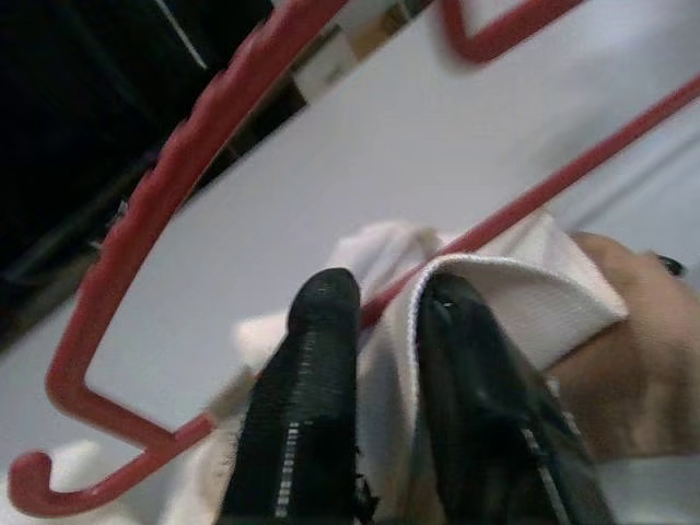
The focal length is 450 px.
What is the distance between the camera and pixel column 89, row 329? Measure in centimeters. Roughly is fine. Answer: It's roughly 10 centimeters from the lens.
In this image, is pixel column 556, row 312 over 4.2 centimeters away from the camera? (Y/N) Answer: Y
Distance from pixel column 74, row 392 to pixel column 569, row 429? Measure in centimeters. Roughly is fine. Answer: roughly 11 centimeters
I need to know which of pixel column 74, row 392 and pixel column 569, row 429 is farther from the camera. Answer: I'd go with pixel column 74, row 392.
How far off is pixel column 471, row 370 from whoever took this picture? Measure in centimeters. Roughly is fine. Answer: Its depth is about 7 centimeters.
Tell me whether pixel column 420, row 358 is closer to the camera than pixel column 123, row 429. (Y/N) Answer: Y
